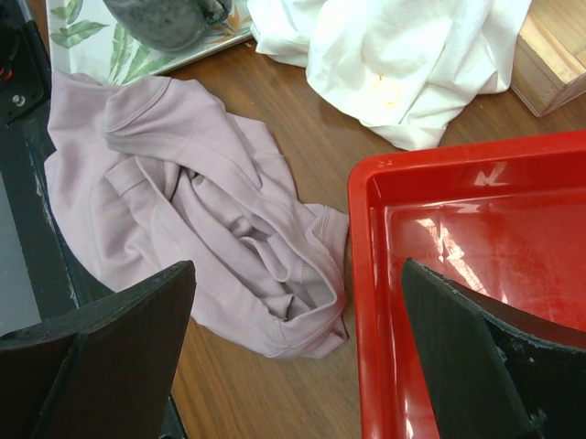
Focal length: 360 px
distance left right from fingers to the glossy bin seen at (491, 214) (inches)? Right 5.9 in
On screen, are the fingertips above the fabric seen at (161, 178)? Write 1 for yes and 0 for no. 0
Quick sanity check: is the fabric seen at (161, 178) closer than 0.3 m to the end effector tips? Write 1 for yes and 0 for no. 1
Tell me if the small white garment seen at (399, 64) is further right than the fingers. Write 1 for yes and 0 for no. 1
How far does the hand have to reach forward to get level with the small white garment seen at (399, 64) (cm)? 20.7 cm
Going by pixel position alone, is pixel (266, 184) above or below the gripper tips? Above
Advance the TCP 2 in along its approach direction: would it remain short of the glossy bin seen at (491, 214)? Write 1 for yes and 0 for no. 1
